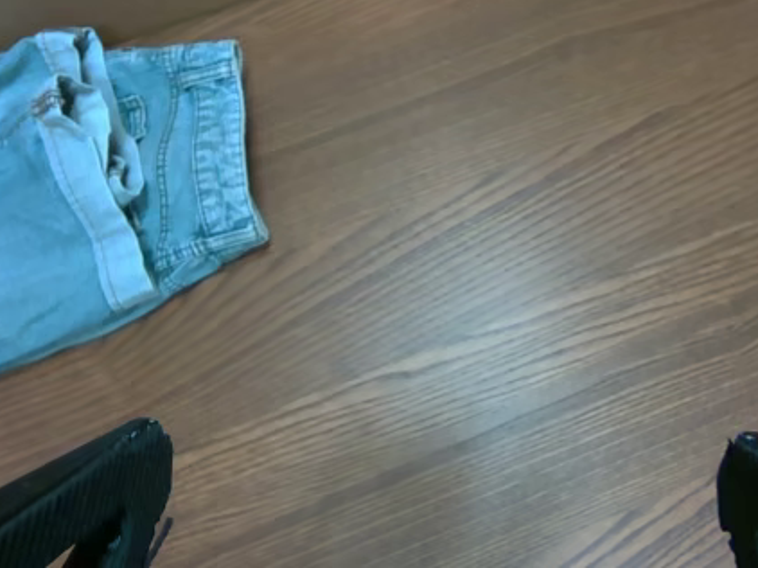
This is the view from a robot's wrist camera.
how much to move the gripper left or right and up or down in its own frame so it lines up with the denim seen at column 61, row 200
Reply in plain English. It's 282 millimeters to the left and 83 millimeters down.
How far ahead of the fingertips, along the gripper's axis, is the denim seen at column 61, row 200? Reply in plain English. 321 millimeters along the approach axis.
